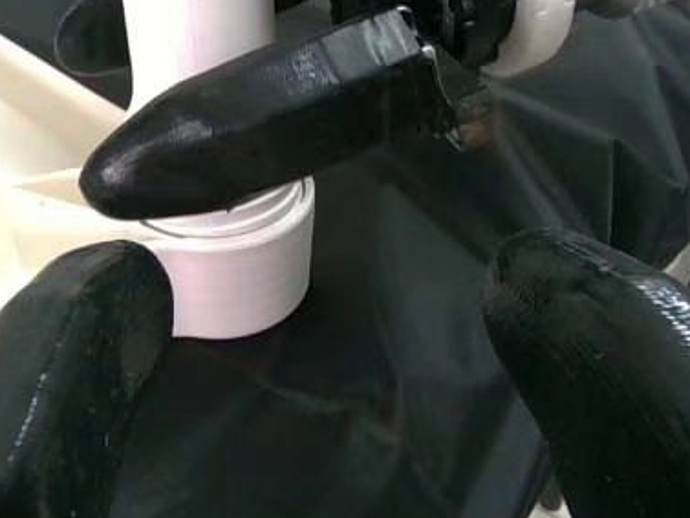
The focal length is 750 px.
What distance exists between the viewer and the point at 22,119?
0.838 feet

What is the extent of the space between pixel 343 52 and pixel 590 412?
84 millimetres

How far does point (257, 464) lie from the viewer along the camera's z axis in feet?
0.60

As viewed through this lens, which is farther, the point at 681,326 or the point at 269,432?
the point at 269,432

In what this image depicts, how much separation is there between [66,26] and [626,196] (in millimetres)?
230

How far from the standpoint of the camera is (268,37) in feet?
0.58

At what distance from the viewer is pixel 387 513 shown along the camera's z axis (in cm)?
17.6

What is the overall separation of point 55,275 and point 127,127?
58 millimetres

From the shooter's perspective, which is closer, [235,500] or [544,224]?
[235,500]

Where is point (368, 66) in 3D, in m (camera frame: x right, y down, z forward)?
(0.004, -0.035, 0.136)

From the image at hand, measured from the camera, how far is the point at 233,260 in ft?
0.62

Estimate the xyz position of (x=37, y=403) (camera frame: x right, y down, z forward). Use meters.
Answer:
(-0.026, 0.012, 0.061)

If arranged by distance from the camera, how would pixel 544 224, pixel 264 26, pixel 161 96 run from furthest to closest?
pixel 544 224 > pixel 264 26 > pixel 161 96

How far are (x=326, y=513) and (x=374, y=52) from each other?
0.10 meters

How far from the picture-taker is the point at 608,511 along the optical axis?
0.07m

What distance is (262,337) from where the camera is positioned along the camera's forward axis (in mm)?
214

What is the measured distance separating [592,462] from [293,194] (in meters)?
0.13

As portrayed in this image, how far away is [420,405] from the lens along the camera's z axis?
199 mm

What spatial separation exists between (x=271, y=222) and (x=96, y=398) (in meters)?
0.12

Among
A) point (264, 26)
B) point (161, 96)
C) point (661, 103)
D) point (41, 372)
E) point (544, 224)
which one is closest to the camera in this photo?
point (41, 372)

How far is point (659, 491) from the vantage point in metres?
0.07

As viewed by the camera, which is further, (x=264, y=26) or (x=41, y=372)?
(x=264, y=26)

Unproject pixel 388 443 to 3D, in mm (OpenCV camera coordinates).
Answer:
(11, 46, 189)
